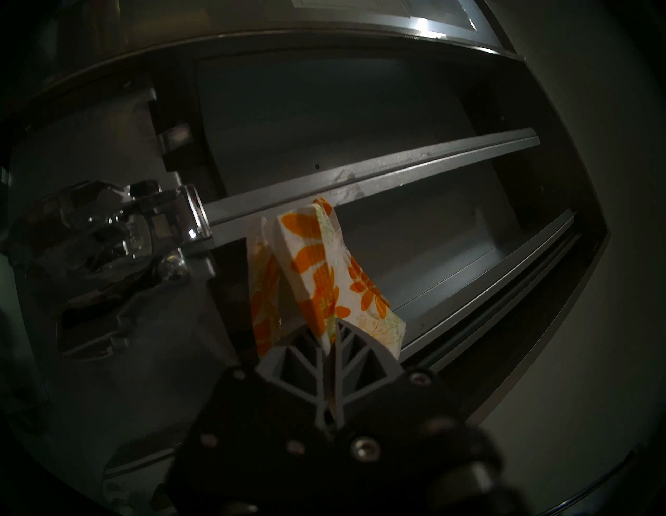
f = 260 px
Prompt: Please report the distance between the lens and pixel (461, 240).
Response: Around 30.6 centimeters.

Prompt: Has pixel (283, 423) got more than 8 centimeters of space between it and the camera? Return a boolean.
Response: False

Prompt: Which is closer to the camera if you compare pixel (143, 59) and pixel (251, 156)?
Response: Pixel (143, 59).

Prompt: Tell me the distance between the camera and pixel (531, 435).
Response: Around 22.7 centimeters.

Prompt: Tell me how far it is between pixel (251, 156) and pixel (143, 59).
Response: Around 12.4 centimeters.

